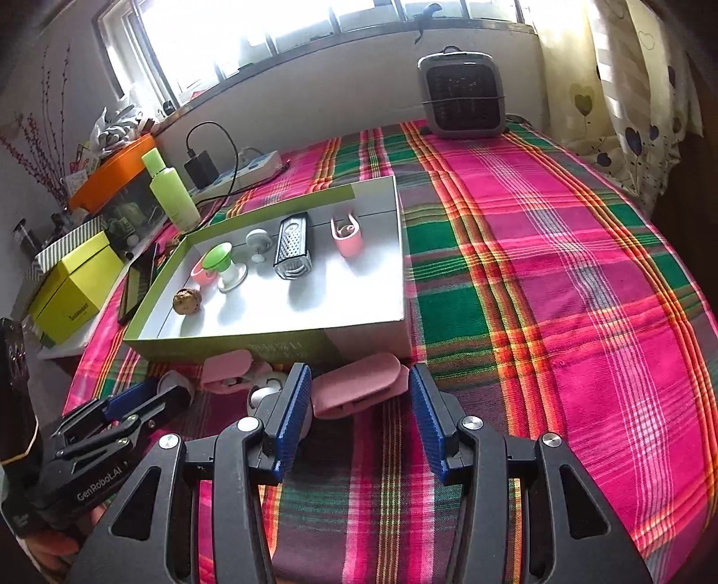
Q1. Which is the closer of the two, the spot at pixel (x=528, y=181) or the spot at pixel (x=446, y=314)?
A1. the spot at pixel (x=446, y=314)

Q2. How far do you reckon the spot at pixel (x=510, y=404) is from the spot at pixel (x=159, y=352)? Report lengths in cm. Round it.
A2. 24 centimeters

Q3. In this picture, how far from the camera is the spot at pixel (x=159, y=352)? Report lengths in cm. Round it.
A3. 18 centimeters

Q4. the camera and the spot at pixel (x=510, y=404) less than 30 centimeters apart?
A4. yes

Q5. Compare the depth of the spot at pixel (x=403, y=183) and the spot at pixel (x=199, y=371). Which is farther?
A5. the spot at pixel (x=403, y=183)

Q6. Give an estimate of the distance between the spot at pixel (x=446, y=314) and the spot at pixel (x=528, y=181). Report lengths in cm. Round it.
A6. 19 centimeters

Q7. What's the camera's distance to the spot at pixel (x=424, y=186)? Report lengths in cm. Round it.
A7. 25 centimeters

